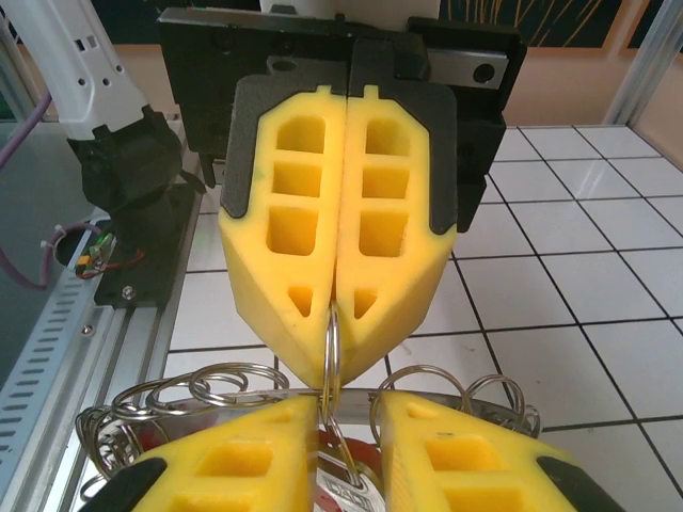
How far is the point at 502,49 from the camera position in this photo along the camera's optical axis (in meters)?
0.122

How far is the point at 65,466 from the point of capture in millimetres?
310

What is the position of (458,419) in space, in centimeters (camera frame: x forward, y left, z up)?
(7.5, -2.1, -2.9)

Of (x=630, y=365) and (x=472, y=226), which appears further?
(x=472, y=226)

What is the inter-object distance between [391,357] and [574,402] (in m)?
0.161

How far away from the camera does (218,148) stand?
0.138m

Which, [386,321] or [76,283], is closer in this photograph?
[386,321]

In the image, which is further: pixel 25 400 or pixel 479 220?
pixel 479 220

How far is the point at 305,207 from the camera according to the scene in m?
0.088

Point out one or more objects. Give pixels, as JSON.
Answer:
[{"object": "keyring", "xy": [331, 347]}]

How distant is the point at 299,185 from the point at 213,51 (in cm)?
5.0

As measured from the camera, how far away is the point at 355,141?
3.71 inches

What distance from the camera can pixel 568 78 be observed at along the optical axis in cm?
72.1

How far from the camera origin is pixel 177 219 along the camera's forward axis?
19.28 inches

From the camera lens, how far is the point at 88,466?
31.1 centimetres

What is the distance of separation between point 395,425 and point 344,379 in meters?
0.015

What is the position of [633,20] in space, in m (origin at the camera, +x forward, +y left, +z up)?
(0.668, -0.467, 0.383)

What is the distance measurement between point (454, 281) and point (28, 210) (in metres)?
0.519
